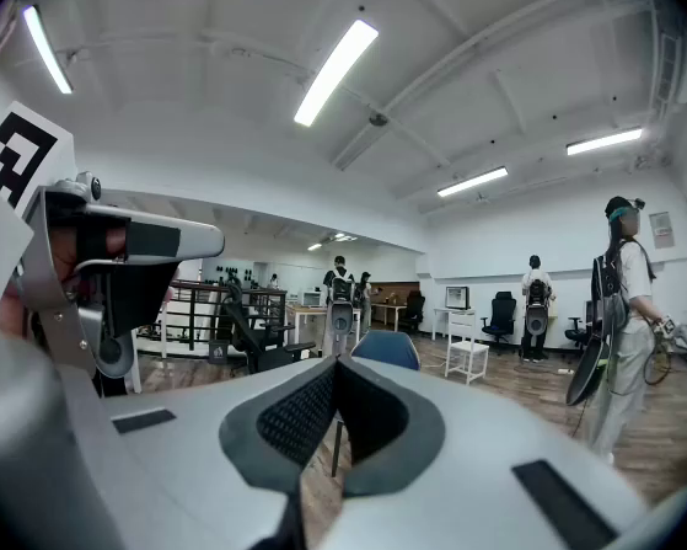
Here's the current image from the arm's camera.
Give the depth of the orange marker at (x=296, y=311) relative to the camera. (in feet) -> No orange marker in this image.
